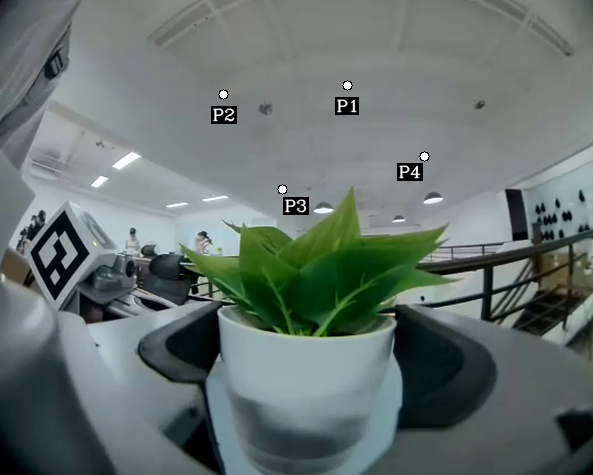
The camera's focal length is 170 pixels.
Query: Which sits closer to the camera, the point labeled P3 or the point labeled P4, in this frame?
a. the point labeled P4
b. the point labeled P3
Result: a
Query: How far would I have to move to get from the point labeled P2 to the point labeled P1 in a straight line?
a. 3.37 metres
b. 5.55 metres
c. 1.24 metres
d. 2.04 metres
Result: d
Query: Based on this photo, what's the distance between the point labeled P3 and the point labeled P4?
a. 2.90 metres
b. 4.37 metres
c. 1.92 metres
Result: b
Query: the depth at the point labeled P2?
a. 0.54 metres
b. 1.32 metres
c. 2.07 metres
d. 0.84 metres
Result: c
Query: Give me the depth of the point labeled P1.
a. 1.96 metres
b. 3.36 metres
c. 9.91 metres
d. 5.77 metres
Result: a
